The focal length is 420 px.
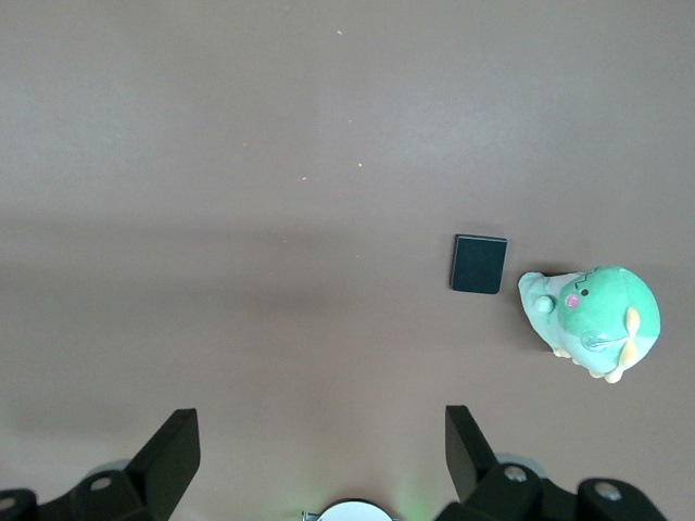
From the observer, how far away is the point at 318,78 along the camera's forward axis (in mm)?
578

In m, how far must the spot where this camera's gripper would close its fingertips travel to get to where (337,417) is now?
0.557

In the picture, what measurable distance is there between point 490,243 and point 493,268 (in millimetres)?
37

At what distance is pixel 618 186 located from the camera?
58.4 centimetres

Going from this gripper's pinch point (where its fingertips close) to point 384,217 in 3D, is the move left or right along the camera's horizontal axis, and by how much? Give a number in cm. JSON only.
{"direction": "right", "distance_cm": 6.1}

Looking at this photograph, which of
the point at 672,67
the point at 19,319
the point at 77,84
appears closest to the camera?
the point at 672,67

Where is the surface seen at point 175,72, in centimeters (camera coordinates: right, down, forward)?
(-24.6, -26.8, 58.8)

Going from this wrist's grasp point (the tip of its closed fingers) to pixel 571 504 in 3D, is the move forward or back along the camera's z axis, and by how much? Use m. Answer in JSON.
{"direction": "back", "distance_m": 0.065}

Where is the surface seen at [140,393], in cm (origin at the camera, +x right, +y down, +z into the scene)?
(-35.1, 22.0, 69.9)

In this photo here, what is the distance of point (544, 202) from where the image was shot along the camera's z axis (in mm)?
595

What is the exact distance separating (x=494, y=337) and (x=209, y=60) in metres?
0.579

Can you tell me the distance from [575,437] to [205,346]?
0.611 meters

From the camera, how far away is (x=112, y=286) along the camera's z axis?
660 millimetres

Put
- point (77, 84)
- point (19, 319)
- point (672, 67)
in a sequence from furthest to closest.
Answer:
point (19, 319), point (77, 84), point (672, 67)

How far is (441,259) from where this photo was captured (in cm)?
62.2

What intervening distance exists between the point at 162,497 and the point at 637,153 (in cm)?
67.5

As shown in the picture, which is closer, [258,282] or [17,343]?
[258,282]

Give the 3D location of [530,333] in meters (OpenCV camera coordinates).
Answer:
(0.275, 0.109, 0.637)

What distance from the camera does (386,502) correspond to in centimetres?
71.5

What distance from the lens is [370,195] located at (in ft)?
1.996

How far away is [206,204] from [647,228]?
25.17 inches

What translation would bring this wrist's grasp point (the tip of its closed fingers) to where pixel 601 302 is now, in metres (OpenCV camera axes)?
(0.285, -0.016, 0.292)

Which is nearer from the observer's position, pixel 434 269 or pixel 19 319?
pixel 434 269

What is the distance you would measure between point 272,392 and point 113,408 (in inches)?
10.98

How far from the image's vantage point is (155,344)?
678 millimetres

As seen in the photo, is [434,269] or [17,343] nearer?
[434,269]

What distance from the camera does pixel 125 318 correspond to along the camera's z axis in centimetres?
67.1
